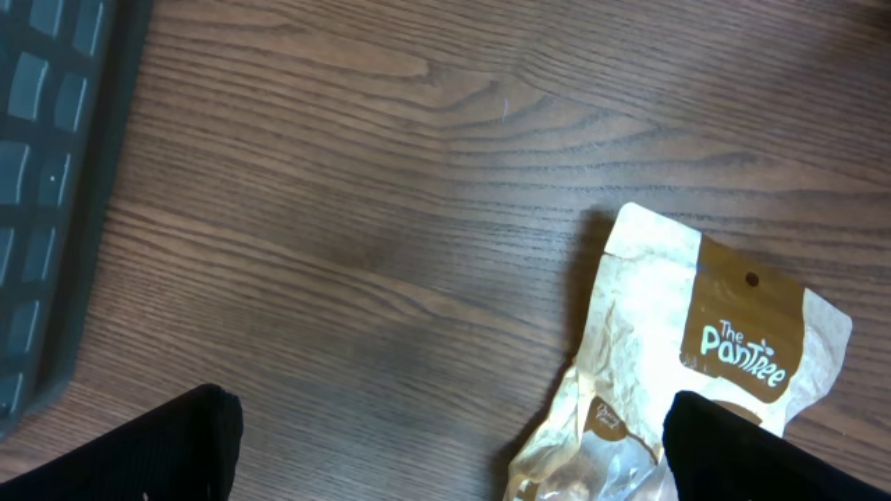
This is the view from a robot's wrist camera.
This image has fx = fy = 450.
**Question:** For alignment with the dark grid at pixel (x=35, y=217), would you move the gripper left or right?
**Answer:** Left.

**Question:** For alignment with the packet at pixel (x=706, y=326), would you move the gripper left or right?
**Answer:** Right.

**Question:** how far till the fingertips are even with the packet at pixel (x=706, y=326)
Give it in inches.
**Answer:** 3.9 in.

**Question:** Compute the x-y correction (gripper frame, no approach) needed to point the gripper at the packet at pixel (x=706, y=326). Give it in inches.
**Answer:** 4.7 in to the right, 1.9 in down.

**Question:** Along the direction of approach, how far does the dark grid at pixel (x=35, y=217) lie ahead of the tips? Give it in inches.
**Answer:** 4.6 in.

